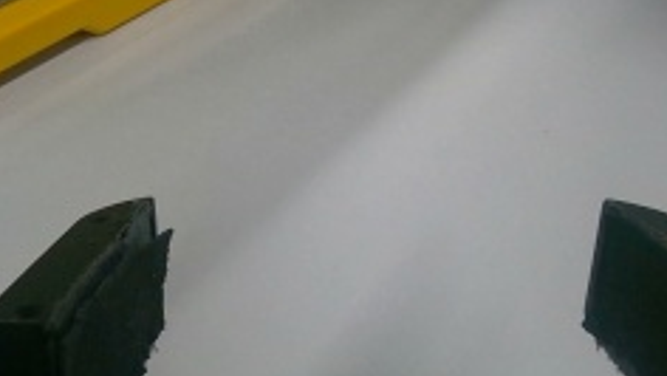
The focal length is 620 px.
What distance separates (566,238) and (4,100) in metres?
0.226

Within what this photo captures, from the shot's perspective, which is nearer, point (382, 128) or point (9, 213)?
point (9, 213)

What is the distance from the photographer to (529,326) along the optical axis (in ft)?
0.673

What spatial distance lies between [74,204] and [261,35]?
0.385 ft

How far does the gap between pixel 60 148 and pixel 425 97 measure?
5.92 inches

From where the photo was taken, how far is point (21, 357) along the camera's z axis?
0.214ft

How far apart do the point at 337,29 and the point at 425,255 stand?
5.00 inches

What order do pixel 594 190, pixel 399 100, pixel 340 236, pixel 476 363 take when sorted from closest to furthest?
pixel 476 363 < pixel 340 236 < pixel 594 190 < pixel 399 100

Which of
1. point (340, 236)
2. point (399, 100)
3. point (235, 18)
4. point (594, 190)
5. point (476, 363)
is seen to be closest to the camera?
point (476, 363)

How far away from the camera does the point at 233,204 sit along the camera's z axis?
0.223m

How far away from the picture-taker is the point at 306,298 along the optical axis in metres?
0.203

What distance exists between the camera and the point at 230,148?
240 millimetres

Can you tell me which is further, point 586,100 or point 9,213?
point 586,100

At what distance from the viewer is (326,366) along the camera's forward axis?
189 mm

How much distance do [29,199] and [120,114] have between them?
50 millimetres

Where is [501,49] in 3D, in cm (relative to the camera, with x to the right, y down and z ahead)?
(8.0, -6.6, 29.5)

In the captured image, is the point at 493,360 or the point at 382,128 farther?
the point at 382,128

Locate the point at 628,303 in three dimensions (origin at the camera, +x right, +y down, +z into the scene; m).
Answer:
(0.043, 0.017, 0.090)

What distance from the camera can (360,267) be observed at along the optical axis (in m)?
0.213

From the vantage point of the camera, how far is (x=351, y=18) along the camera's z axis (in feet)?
0.977

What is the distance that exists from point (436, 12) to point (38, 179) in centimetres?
20.0

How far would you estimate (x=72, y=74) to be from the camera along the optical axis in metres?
0.256

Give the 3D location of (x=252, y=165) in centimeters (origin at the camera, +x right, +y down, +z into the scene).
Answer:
(-3.1, -0.9, 23.6)
